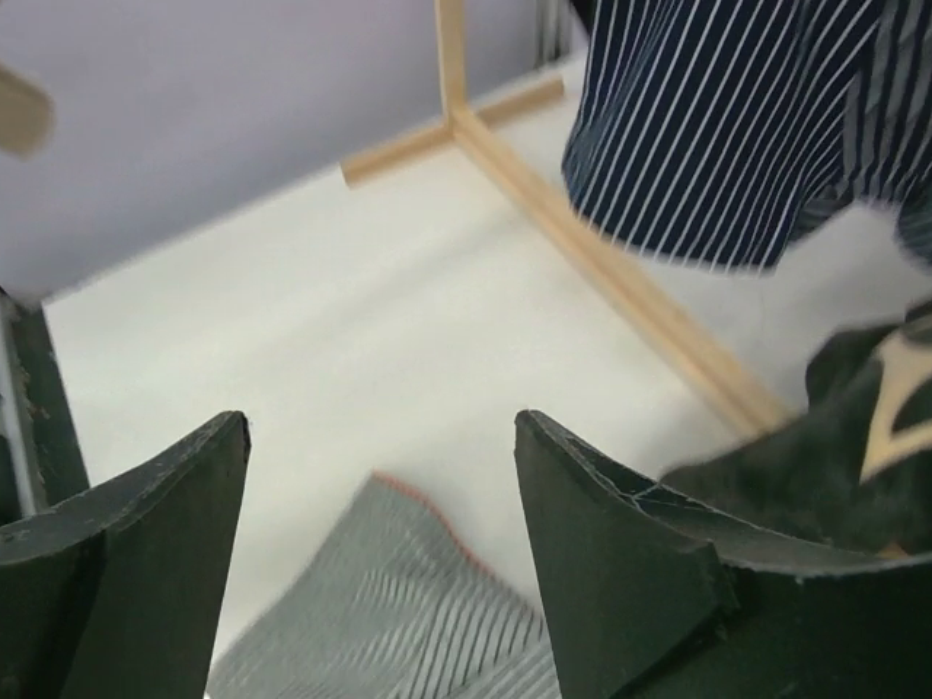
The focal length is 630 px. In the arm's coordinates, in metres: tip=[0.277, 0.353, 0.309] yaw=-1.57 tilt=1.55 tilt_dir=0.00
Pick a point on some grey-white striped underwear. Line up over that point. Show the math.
Grey-white striped underwear: pixel (395, 625)
Spot straight below the gripper: (441, 668)
Offset right in the image ≈ -0.029 m
Offset up in the image ≈ 0.030 m
Image right, in the arm's axes = (cos(yaw), sin(yaw)) = (cos(-1.57), sin(-1.57)) = (0.001, -1.000)
Image up, in the arm's axes = (-sin(yaw), cos(yaw)) = (1.000, 0.001)
Move = offset right × image right + offset up × image up = -0.029 × (0.001, -1.000) + 0.030 × (1.000, 0.001) = (0.030, 0.029) m
Target = tip + move = (0.277, 0.353) + (0.030, 0.029) = (0.307, 0.382) m
Distance to move = √(0.030² + 0.029²) = 0.042 m
Lined up to begin with (within 0.02 m)? 0.042 ≥ 0.02, so no
